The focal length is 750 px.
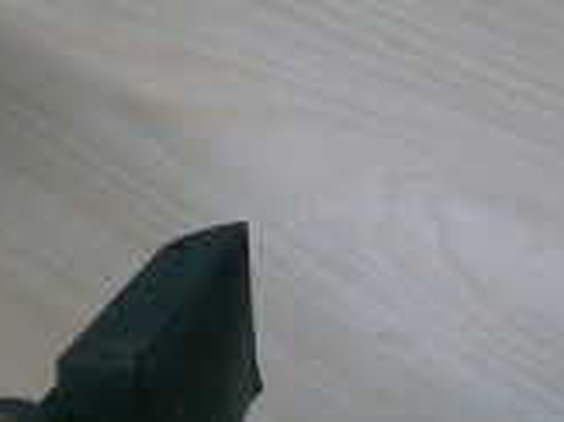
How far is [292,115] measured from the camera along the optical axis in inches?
8.00

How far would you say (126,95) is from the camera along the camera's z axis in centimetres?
21.4

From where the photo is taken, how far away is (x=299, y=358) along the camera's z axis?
16.5cm

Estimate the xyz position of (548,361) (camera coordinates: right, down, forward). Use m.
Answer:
(0.058, 0.033, 0.156)

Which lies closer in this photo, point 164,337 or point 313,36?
point 164,337

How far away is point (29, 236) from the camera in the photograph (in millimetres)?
191

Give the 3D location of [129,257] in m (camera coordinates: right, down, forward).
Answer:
(-0.034, 0.011, 0.184)

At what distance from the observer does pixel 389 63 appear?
210 mm

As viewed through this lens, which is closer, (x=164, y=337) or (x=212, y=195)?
(x=164, y=337)

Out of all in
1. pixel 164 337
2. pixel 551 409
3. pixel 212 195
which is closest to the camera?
pixel 164 337

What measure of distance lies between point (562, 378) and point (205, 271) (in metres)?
0.099

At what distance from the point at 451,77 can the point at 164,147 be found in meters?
0.079

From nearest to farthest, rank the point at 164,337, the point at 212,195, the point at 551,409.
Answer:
the point at 164,337 < the point at 551,409 < the point at 212,195

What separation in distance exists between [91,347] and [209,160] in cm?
12.7

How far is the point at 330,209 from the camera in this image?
0.608 feet

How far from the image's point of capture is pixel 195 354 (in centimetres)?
8.1

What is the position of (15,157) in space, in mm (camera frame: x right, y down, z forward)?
(-66, -14, 206)

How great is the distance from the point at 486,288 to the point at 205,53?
4.15 inches

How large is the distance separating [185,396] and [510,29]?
0.170 meters

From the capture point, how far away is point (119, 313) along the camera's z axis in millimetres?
79

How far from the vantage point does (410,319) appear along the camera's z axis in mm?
166

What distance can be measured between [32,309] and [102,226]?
0.97 inches
